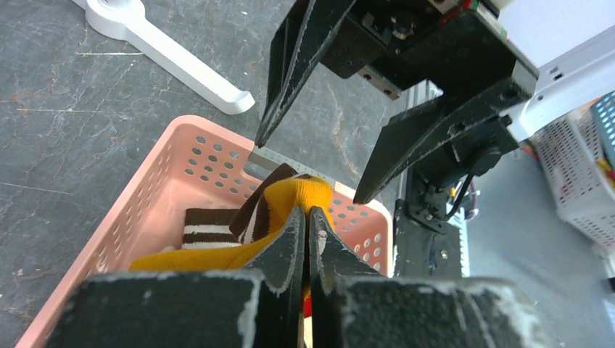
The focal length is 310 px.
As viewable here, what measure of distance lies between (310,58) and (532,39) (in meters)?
0.632

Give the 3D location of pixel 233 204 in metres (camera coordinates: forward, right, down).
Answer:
(0.315, -0.079, 0.029)

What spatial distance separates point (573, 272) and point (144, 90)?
75.1 cm

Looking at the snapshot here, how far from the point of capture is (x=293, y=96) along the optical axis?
17.9 cm

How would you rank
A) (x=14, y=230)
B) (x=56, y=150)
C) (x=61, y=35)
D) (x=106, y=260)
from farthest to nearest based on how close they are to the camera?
(x=61, y=35) > (x=56, y=150) > (x=14, y=230) > (x=106, y=260)

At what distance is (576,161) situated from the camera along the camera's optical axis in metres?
0.642

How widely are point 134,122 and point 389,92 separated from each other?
25.1 centimetres

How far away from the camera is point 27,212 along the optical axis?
236 mm

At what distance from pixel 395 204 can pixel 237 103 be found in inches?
9.98

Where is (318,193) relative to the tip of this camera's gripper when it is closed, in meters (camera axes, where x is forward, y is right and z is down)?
(0.000, 0.005, -0.010)

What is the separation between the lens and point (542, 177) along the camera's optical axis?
2.366 ft

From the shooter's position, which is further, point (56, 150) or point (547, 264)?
point (547, 264)

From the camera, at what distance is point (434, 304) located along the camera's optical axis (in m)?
0.031

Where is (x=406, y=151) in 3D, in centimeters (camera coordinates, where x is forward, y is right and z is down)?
(20.3, 6.1, -1.5)

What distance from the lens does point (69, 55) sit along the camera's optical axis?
0.319 metres

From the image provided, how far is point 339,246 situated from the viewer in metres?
0.096

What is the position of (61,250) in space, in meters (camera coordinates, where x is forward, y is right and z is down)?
(0.234, -0.189, 0.057)

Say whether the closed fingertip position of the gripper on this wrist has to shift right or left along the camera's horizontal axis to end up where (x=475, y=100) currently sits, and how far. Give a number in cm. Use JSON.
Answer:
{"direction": "right", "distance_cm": 9.5}

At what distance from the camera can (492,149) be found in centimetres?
39.1

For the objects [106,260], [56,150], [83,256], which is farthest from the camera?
[56,150]

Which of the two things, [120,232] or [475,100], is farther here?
[120,232]

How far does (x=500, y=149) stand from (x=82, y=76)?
1.589 ft

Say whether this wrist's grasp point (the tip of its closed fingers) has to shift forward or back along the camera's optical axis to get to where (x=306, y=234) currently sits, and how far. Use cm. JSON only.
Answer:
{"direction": "back", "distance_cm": 3.6}

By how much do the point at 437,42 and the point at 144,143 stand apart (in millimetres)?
275

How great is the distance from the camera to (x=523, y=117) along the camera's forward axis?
1.211 ft

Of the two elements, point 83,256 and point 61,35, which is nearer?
point 83,256

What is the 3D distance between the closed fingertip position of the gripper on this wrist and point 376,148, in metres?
0.107
